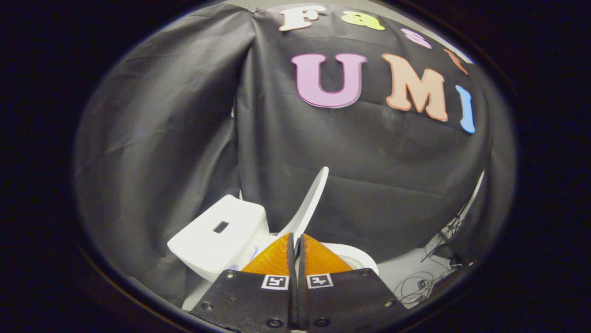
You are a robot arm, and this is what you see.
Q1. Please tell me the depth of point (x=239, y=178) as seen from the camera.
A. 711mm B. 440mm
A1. A. 711mm

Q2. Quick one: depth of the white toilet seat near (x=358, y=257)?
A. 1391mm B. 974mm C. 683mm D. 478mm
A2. D. 478mm

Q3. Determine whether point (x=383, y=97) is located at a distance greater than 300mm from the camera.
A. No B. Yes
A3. B. Yes

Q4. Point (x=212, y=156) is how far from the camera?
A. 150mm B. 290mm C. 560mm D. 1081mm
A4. C. 560mm

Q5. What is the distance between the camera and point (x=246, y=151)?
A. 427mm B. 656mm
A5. B. 656mm

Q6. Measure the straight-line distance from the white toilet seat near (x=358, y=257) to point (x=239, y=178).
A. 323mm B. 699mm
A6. B. 699mm

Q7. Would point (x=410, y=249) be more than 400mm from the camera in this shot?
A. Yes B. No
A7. A. Yes

